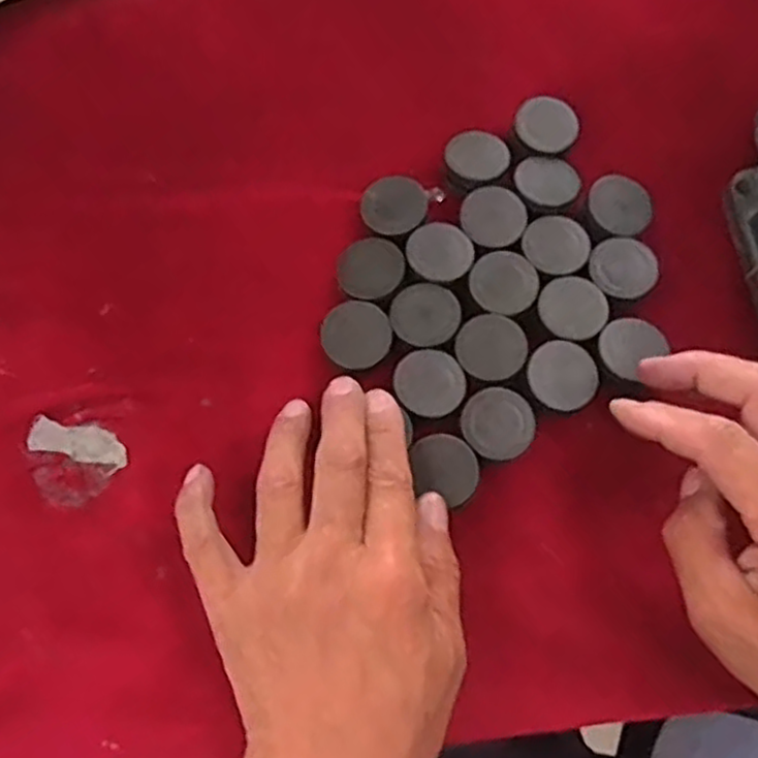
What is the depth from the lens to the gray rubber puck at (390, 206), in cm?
38.2
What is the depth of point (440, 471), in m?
0.330
